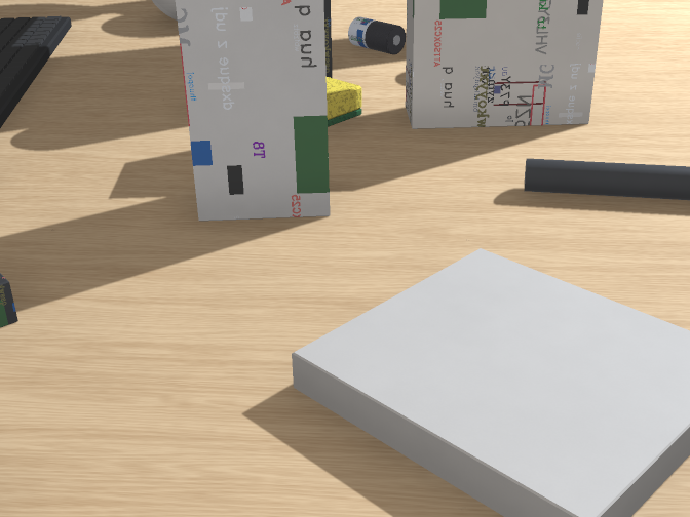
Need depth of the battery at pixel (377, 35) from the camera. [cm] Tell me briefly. In camera coordinates, the battery at pixel (377, 35) has a depth of 100.2 cm.
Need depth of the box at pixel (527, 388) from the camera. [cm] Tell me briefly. In camera coordinates, the box at pixel (527, 388) has a depth of 41.9 cm.
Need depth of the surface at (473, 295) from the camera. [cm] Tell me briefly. In camera coordinates, the surface at (473, 295) has a depth of 49.4 cm.
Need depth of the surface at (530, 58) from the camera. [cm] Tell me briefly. In camera coordinates, the surface at (530, 58) has a depth of 76.9 cm.
